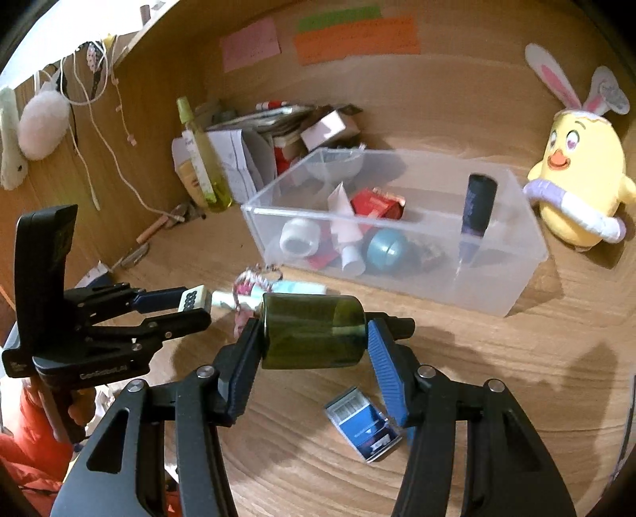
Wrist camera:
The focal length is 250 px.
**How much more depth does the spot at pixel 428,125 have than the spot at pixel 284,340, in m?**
0.203 meters

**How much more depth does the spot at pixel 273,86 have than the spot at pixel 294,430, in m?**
0.238 meters

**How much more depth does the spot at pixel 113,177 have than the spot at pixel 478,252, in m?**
0.184 meters

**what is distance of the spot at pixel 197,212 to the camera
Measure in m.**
0.419 meters

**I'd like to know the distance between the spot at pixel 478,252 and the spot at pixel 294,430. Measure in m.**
0.172 meters

